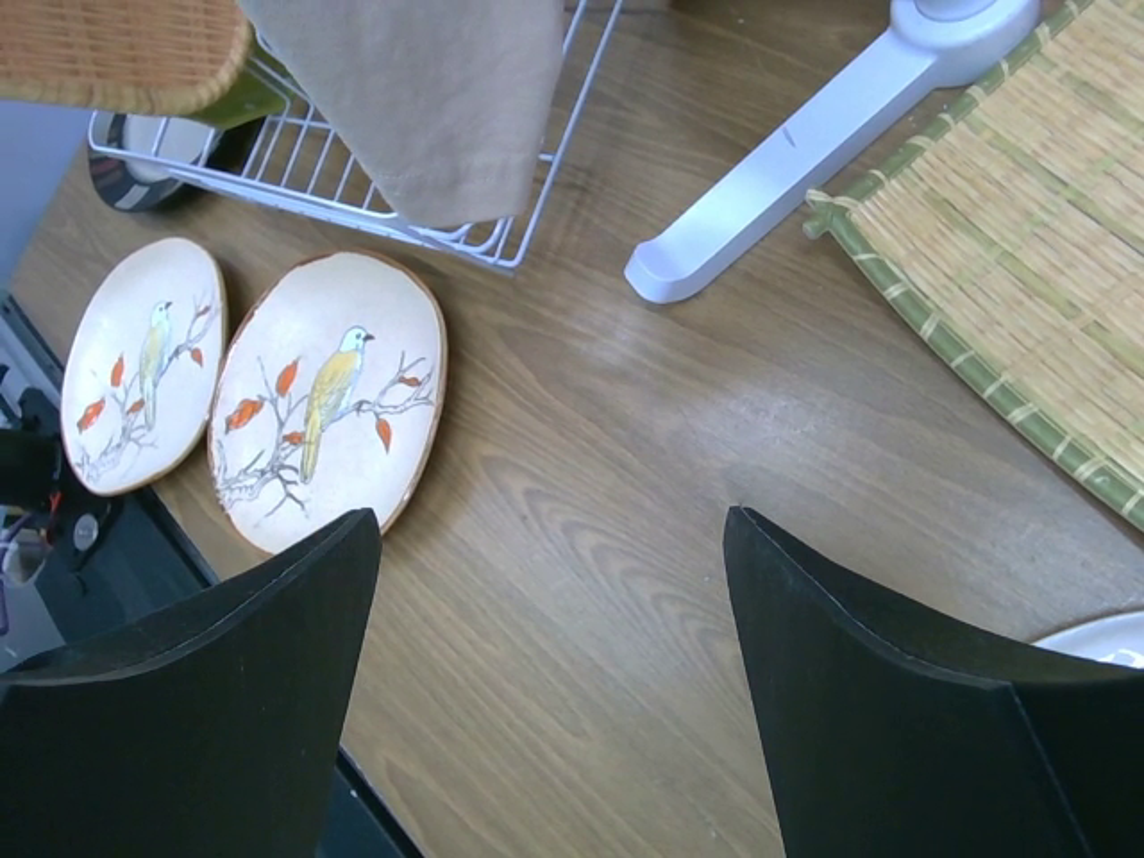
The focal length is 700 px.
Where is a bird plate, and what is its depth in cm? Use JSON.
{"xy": [145, 361], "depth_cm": 55.1}
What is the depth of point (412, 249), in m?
0.450
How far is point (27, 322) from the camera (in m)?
0.689
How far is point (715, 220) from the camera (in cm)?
33.5
